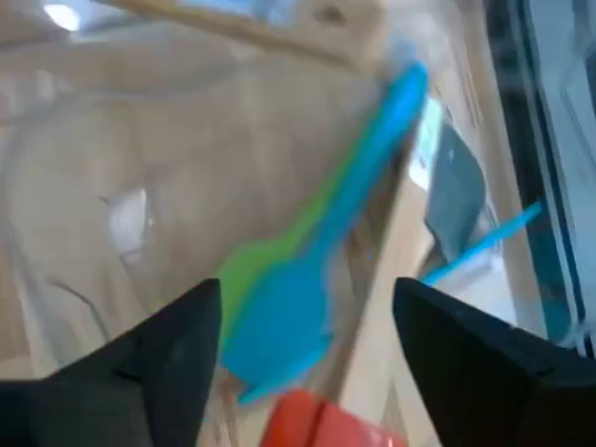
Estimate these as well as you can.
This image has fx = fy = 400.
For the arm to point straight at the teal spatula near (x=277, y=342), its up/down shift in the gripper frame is 0.085 m down.
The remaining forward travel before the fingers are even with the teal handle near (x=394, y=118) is 0.147 m.
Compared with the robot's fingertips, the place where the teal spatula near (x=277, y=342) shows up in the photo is lower.
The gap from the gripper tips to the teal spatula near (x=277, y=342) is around 0.125 m.
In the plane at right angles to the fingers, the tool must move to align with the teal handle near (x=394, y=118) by 0.059 m to the right and 0.031 m up.
